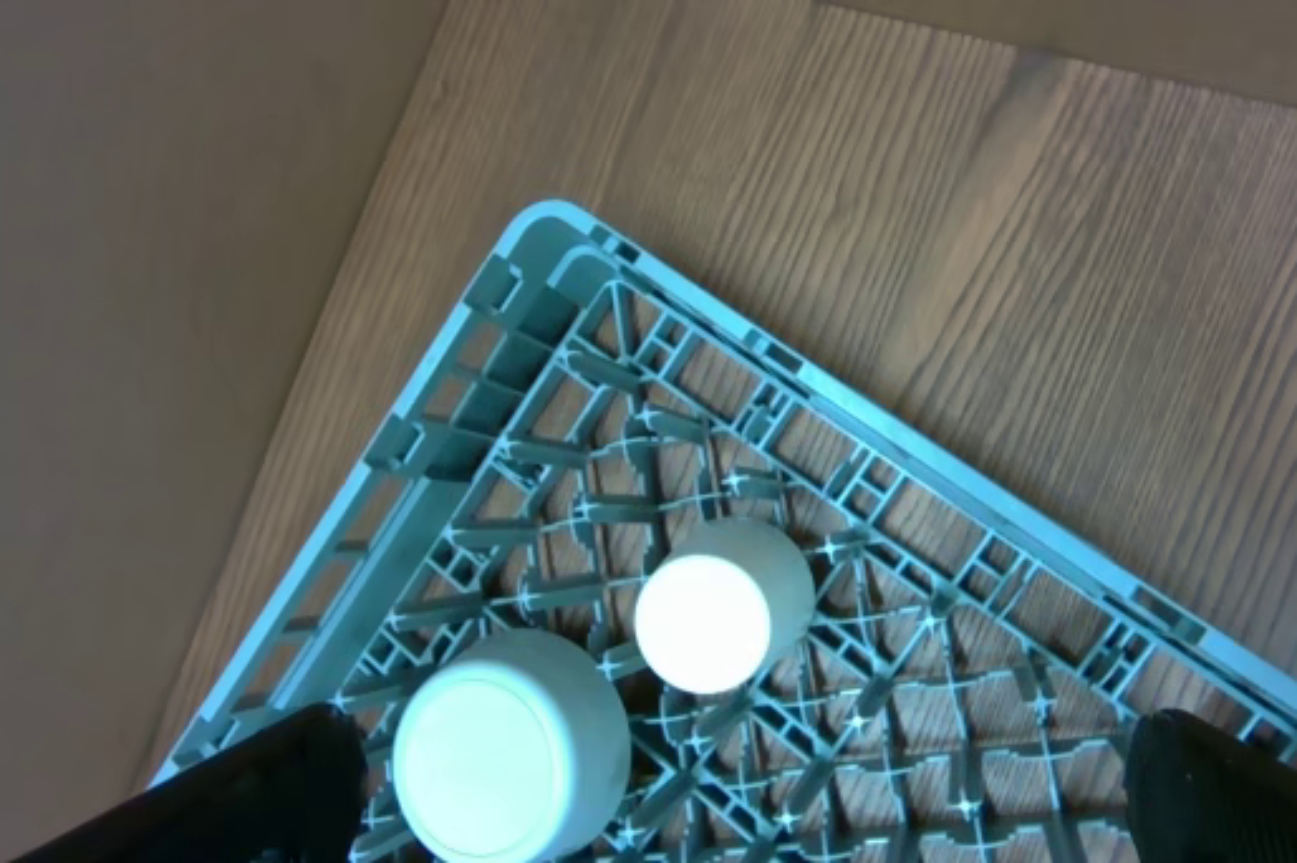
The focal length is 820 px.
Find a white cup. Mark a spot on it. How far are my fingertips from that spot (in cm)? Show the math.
Where the fingertips would meet: at (740, 751), depth: about 9.5 cm
White cup: at (730, 594), depth: about 33.1 cm
Forward = object depth - fingertip depth = 33.1 - 9.5 = 23.6 cm
Right of the fingertips: about -0.5 cm
Down from the fingertips: about 2.3 cm
Straight-line distance = sqrt(forward^2 + right^2 + down^2) = sqrt(23.6^2 + (-0.5)^2 + 2.3^2) = 23.7 cm
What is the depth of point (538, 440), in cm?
47.6
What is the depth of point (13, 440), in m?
0.410
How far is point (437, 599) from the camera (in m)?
0.490
